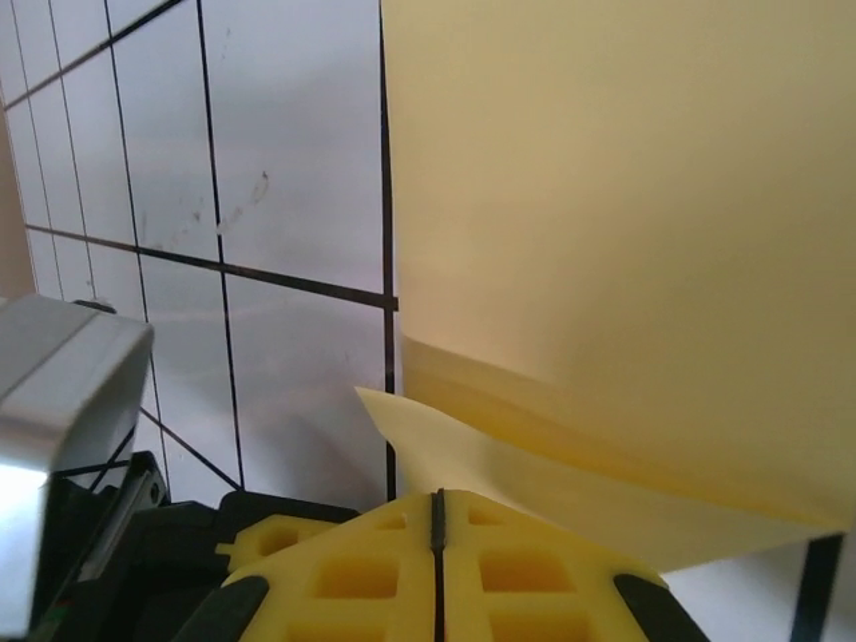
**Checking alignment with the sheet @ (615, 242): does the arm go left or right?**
right

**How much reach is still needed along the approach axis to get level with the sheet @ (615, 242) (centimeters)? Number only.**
2.4

